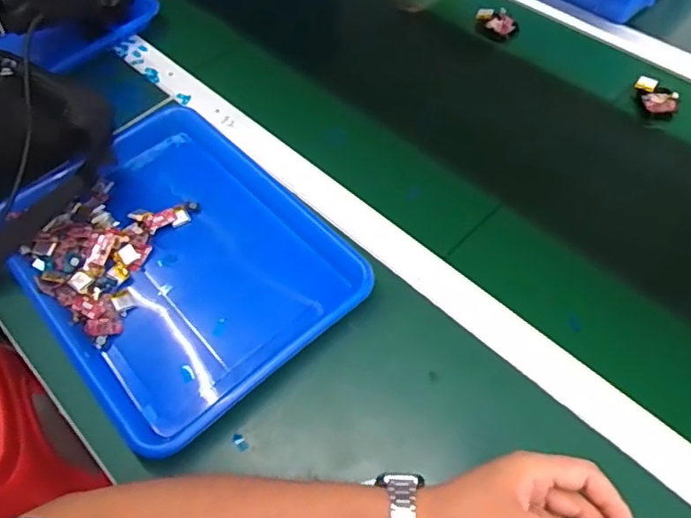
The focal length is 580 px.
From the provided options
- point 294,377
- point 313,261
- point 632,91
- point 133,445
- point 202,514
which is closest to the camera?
point 202,514

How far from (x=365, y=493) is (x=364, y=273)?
0.19 meters

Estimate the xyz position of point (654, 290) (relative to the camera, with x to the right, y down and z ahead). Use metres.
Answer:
(0.591, 0.060, 1.138)

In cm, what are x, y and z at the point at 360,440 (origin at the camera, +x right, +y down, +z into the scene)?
(1.2, 14.8, 47.1)

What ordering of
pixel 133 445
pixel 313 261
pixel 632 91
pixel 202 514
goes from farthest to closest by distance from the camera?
pixel 632 91
pixel 313 261
pixel 133 445
pixel 202 514

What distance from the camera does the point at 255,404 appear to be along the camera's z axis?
1.515 feet

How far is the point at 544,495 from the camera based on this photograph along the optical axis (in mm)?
379

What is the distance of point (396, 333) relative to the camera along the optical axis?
1.634 ft

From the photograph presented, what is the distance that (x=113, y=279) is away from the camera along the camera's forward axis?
0.53 metres

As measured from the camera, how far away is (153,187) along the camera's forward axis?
1.956 ft

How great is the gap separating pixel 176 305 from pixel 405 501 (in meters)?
0.27

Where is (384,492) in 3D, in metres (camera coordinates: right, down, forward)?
(0.026, 0.154, 0.383)

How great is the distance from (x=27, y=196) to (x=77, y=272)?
94 mm

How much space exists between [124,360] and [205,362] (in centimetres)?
7.3

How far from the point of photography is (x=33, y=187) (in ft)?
1.78

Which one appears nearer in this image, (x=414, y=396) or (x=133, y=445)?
(x=133, y=445)

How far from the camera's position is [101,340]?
0.50m

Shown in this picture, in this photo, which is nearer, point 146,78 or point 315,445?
point 315,445

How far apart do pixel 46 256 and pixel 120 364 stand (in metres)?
0.14

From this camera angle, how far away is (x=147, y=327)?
51.2 cm

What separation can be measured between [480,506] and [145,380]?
0.29 m

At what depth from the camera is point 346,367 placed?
48.6 centimetres
